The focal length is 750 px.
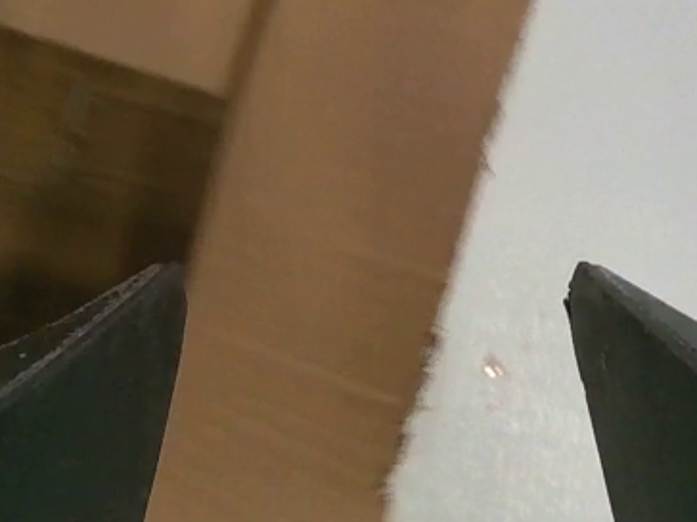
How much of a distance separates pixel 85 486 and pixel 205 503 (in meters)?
0.106

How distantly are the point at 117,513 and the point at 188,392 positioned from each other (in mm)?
93

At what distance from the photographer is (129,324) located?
0.393ft

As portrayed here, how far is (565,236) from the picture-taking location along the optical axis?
32.2 cm

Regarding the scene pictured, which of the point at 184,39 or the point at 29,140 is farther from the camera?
the point at 29,140

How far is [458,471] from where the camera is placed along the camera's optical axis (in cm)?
32.6

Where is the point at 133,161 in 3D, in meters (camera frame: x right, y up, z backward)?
(-0.090, 0.042, -0.314)

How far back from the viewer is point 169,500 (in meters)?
0.208

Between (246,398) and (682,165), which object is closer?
(246,398)

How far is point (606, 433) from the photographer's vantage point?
12.7 cm

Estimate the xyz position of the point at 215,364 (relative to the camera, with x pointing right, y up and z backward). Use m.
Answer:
(-0.036, -0.028, -0.211)

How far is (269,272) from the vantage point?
212mm

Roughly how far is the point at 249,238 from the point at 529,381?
164 mm

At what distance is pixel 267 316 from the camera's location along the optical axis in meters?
0.210

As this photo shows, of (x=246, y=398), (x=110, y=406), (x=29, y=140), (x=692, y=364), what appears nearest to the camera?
(x=692, y=364)

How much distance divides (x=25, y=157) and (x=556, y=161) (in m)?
0.224

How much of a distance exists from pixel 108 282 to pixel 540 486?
203 millimetres

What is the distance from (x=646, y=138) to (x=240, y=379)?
0.213 meters

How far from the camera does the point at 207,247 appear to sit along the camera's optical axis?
21.5cm

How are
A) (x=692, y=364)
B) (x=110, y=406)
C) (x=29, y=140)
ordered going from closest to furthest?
(x=692, y=364) < (x=110, y=406) < (x=29, y=140)

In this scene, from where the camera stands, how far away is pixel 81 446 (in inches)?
4.08

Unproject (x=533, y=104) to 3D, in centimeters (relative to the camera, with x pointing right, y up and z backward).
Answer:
(8.0, 6.8, -31.8)

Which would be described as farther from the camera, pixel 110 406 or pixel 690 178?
pixel 690 178
